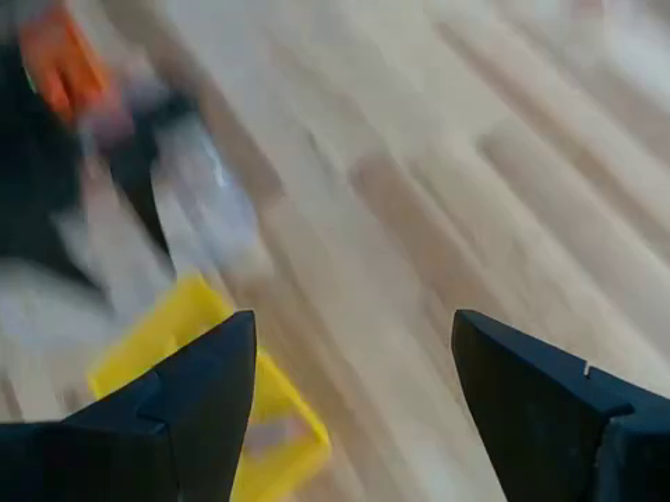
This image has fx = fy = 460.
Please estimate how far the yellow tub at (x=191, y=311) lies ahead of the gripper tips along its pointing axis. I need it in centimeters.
about 20.7 cm
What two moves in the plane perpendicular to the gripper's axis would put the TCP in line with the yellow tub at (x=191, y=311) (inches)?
left: 4.3 in, down: 4.1 in
